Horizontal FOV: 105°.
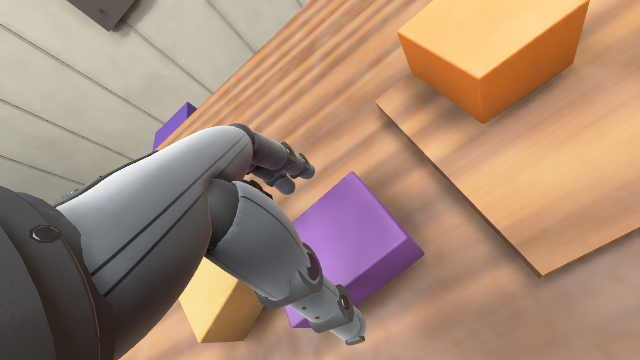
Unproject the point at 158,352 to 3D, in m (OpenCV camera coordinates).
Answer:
(-0.195, 0.209, 0.301)

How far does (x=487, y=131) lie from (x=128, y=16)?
2734 millimetres

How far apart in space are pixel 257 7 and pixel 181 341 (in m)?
2.604

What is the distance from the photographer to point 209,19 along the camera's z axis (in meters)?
2.152

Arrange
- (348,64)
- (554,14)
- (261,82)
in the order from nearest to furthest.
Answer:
(554,14) < (348,64) < (261,82)

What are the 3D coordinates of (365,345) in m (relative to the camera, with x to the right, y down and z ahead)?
(0.034, 0.122, 0.184)

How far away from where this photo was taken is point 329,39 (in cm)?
40.6

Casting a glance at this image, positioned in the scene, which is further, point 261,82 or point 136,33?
point 136,33

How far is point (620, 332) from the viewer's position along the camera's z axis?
12.5 centimetres

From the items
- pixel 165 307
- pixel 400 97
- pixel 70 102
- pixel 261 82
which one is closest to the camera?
pixel 165 307

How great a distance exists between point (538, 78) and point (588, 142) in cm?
5.4

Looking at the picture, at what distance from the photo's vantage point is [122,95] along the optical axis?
7.665 ft

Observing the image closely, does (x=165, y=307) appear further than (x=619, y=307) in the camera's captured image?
No

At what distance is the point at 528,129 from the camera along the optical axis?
0.174m

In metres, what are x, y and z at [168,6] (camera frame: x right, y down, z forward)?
(-1.224, -1.402, 2.007)

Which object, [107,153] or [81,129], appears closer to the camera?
[81,129]

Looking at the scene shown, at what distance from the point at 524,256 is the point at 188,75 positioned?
2.839 meters

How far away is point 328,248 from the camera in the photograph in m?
0.179

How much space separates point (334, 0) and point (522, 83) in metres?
0.404

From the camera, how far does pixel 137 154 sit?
2.784 metres

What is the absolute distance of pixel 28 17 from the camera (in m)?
1.800

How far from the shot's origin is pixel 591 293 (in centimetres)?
13.6

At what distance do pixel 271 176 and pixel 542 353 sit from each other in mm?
200
